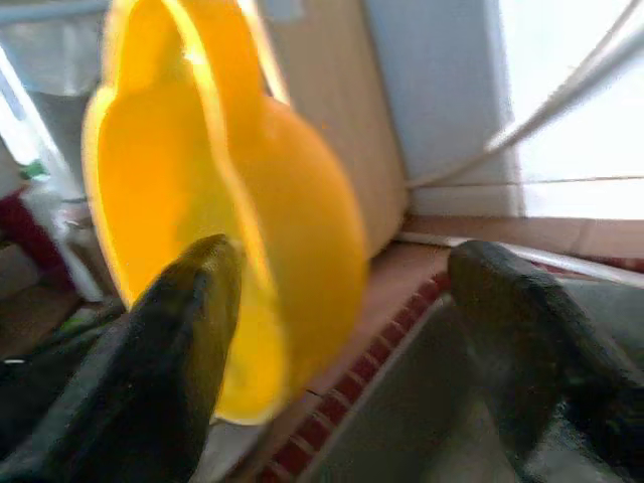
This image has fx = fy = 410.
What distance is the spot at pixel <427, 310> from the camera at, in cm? 34.1
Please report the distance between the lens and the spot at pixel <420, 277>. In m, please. 0.366
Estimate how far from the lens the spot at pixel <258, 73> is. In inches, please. 3.6
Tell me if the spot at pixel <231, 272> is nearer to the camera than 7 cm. No.
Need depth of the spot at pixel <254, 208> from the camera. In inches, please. 3.3
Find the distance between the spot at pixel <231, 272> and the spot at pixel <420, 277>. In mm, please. 291
